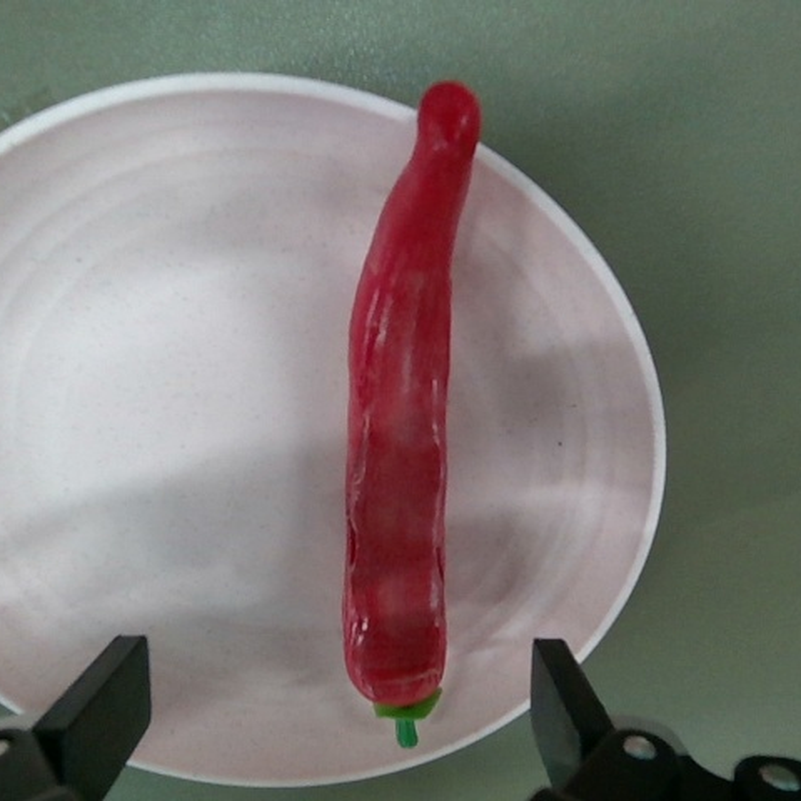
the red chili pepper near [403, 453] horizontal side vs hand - Right
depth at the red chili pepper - 5.9 inches
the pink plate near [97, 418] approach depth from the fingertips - 0.5 inches
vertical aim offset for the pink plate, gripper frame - 2.3 inches up
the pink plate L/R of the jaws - Left
